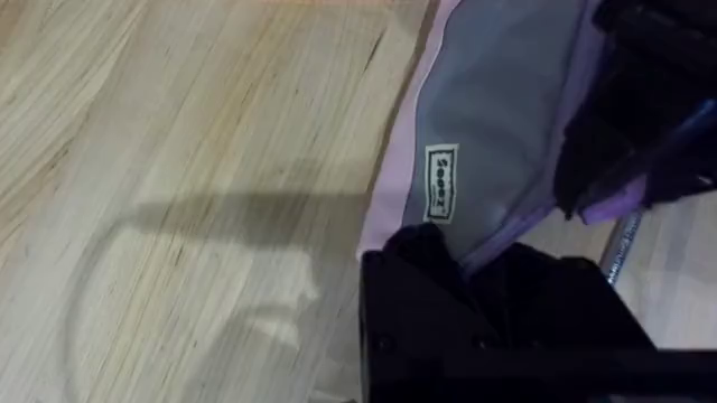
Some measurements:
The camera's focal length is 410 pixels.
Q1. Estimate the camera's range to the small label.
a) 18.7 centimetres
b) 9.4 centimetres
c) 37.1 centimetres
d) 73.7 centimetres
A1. a) 18.7 centimetres

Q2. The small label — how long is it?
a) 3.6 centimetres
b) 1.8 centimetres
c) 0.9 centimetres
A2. a) 3.6 centimetres

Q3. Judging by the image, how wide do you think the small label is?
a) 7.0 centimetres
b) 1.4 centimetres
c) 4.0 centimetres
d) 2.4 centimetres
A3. b) 1.4 centimetres

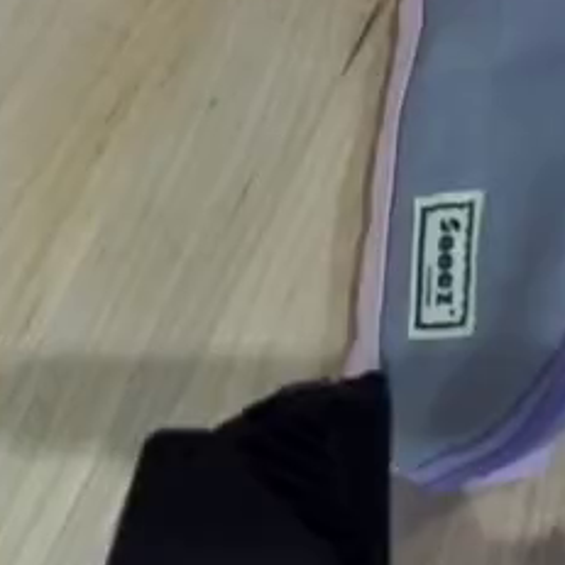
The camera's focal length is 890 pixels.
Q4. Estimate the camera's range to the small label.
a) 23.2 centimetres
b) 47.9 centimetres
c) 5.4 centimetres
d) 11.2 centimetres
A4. a) 23.2 centimetres

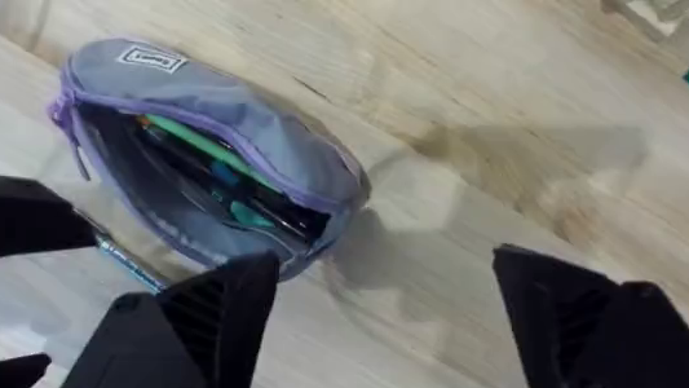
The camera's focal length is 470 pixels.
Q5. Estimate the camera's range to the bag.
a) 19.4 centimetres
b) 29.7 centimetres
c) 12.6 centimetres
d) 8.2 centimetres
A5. b) 29.7 centimetres

